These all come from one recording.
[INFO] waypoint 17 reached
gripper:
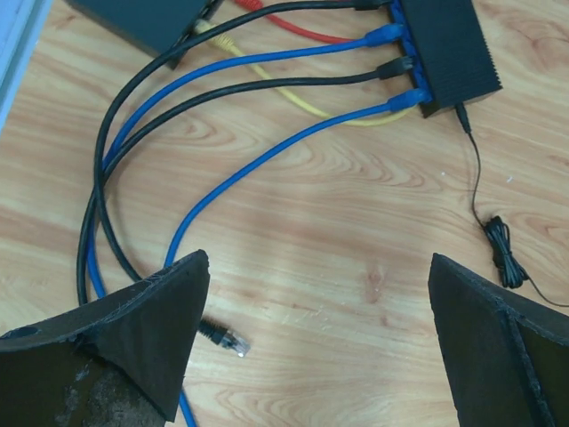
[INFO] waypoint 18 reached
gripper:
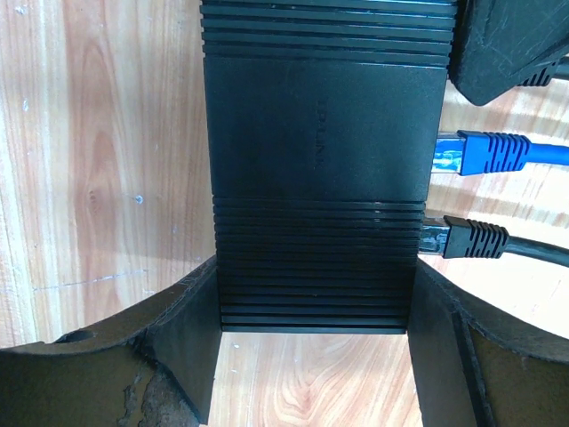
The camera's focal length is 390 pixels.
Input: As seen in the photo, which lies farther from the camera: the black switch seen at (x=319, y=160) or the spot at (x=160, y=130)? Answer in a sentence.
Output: The more distant is the spot at (x=160, y=130).
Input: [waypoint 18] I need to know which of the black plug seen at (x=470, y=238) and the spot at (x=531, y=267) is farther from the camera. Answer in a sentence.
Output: The spot at (x=531, y=267), it's more distant.
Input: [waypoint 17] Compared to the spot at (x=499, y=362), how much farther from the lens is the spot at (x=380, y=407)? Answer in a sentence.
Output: Depth difference is 22.0 cm.
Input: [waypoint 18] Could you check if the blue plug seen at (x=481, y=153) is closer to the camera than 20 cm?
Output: Yes.
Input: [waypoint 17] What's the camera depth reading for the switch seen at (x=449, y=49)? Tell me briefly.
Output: About 31.1 cm from the camera.
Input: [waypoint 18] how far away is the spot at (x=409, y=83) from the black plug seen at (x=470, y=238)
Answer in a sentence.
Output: That's roughly 5.9 cm.
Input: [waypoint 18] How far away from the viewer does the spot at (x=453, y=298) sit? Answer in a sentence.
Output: The depth is 9.6 cm.
